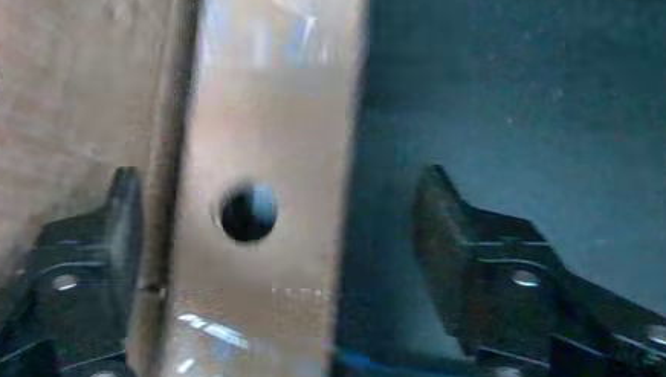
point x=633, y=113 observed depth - 26.4 cm.
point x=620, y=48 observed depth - 26.4 cm.
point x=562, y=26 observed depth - 26.5 cm.
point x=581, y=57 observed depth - 26.5 cm.
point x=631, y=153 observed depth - 26.5 cm.
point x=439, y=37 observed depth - 26.7 cm.
